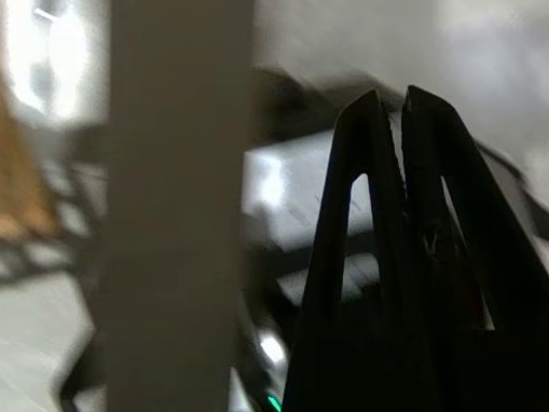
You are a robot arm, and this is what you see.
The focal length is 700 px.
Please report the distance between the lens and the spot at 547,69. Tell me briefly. About 92.6 cm.
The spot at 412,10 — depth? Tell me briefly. Maybe 88.0 cm.
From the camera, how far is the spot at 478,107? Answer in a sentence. The depth is 93.3 cm.
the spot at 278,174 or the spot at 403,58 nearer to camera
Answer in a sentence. The closer one is the spot at 278,174.
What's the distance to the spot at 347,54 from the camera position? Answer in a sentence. The depth is 89.9 cm.
